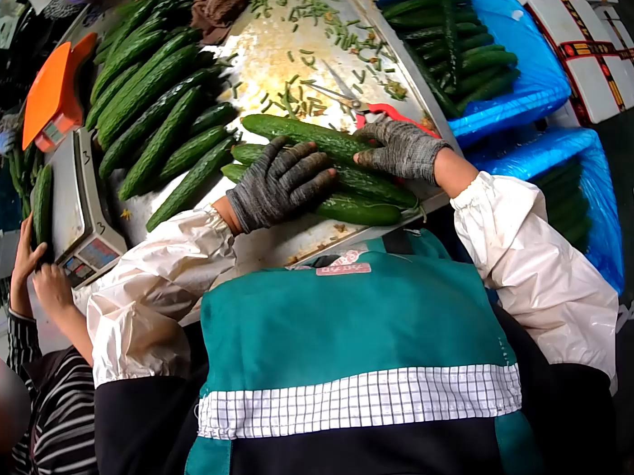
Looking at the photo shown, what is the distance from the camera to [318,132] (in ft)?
1.141

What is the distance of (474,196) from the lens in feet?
0.787

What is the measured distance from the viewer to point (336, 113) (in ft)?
1.291

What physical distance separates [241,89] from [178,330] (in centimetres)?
38.0

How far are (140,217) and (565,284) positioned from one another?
689mm

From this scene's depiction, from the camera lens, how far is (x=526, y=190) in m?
0.215

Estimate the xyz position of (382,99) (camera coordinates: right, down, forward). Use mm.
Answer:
(96, -210, 377)

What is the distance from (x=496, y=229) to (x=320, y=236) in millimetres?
267

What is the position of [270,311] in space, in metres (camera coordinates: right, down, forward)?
(-0.034, 0.052, 0.189)

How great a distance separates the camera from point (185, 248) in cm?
30.5

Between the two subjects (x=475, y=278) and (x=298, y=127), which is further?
(x=298, y=127)

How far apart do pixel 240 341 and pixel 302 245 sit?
0.902ft

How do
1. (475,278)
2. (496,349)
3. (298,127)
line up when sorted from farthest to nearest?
(298,127) → (475,278) → (496,349)

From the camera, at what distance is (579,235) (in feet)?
1.530

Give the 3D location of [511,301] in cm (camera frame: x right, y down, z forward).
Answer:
(20.5, 7.0, 23.8)

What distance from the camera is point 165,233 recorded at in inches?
11.48

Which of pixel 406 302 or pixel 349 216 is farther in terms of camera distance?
pixel 349 216

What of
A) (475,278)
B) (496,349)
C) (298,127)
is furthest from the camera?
(298,127)

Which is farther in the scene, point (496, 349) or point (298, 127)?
point (298, 127)

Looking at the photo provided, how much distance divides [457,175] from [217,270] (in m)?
0.288

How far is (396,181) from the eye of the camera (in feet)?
1.263

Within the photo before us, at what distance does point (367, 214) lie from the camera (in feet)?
1.213

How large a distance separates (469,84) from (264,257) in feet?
1.916
